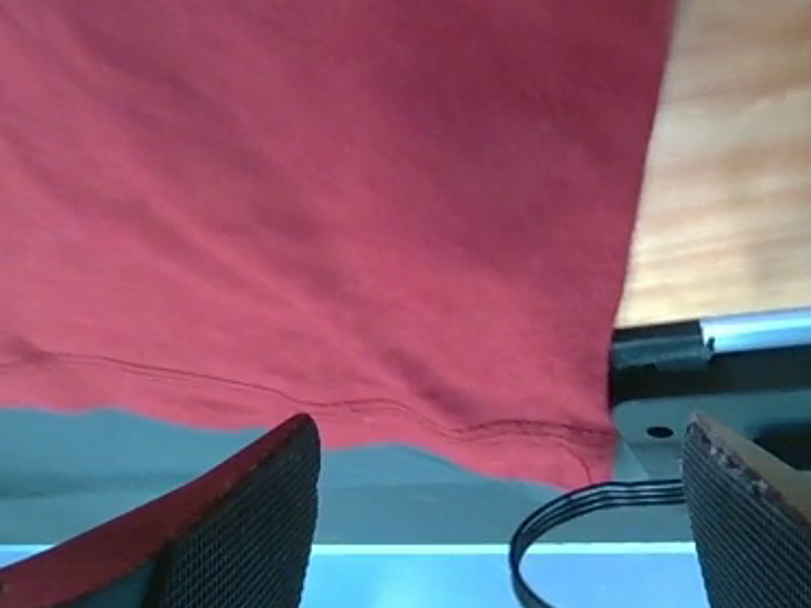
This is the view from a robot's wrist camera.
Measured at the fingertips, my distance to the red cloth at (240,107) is 6.9 cm.
